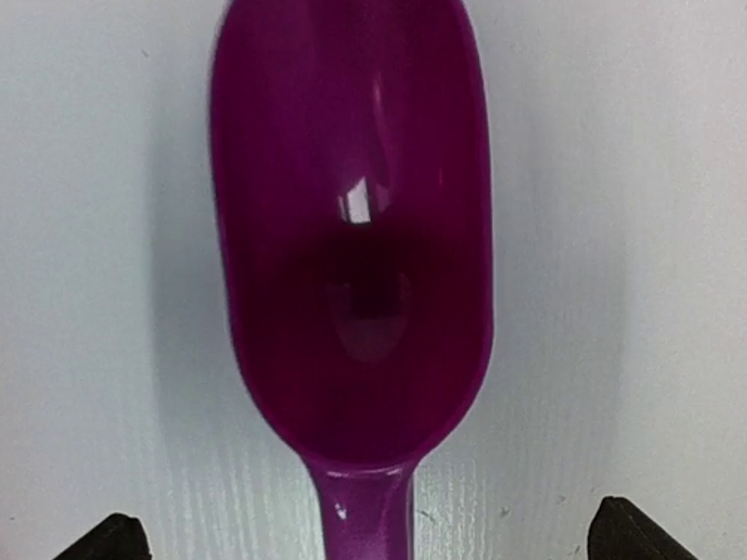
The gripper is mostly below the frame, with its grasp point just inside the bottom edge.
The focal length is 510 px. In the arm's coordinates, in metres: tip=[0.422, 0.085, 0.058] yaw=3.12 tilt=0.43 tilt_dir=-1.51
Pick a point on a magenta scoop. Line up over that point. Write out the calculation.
Magenta scoop: at (351, 146)
Going straight down, the gripper lands at: (364, 450)
Error right in the image ≈ -0.002 m
Error up in the image ≈ 0.091 m
Image right, in the arm's axes = (cos(yaw), sin(yaw)) = (cos(3.12), sin(3.12)) = (-1.000, 0.022)
Image up, in the arm's axes = (-sin(yaw), cos(yaw)) = (-0.022, -1.000)
Move = error right × image right + error up × image up = -0.002 × (-1.000, 0.022) + 0.091 × (-0.022, -1.000) = (0.000, -0.091) m
Target = tip + move = (0.422, 0.085) + (0.000, -0.091) = (0.422, -0.006) m
Distance to move = √(0.000² + (-0.091)²) = 0.091 m
Already lined up (within 0.02 m)? 0.091 ≥ 0.02, so no
